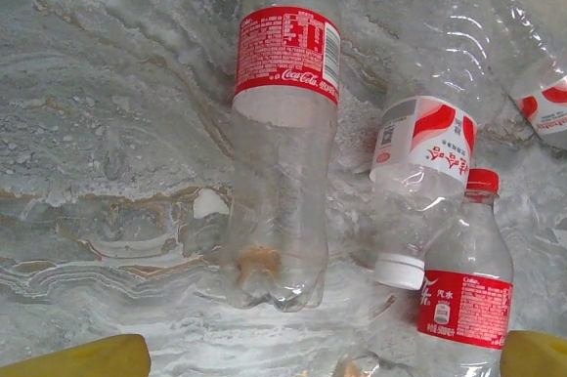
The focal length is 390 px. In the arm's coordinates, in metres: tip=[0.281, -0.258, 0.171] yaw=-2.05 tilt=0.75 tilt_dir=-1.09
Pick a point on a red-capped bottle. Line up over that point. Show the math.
Red-capped bottle: pixel (463, 315)
Spot straight below the gripper: (201, 303)
Error right in the image ≈ 0.159 m
Error up in the image ≈ -0.011 m
Image right, in the arm's axes = (cos(yaw), sin(yaw)) = (cos(-2.05), sin(-2.05)) = (-0.461, -0.887)
Image up, in the arm's axes = (-sin(yaw), cos(yaw)) = (0.887, -0.461)
Move = error right × image right + error up × image up = 0.159 × (-0.461, -0.887) + (-0.011) × (0.887, -0.461) = (-0.083, -0.136) m
Target = tip + move = (0.281, -0.258) + (-0.083, -0.136) = (0.198, -0.394) m
Distance to move = √((-0.083)² + (-0.136)²) = 0.159 m
Lined up before the move (within 0.02 m)? 0.159 ≥ 0.02, so no
